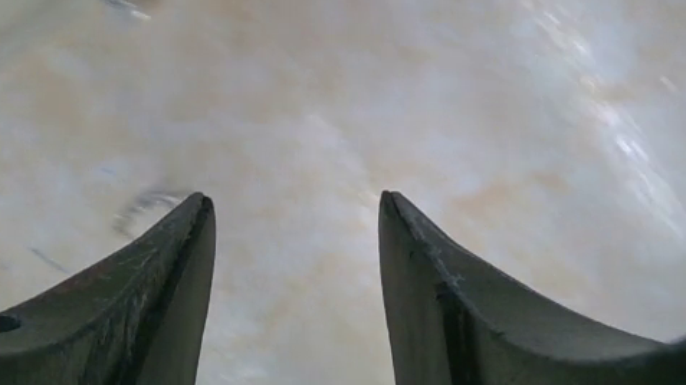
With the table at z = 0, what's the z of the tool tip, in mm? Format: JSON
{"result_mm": 144}
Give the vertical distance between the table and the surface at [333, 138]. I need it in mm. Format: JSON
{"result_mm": 0}
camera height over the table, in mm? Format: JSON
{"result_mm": 283}
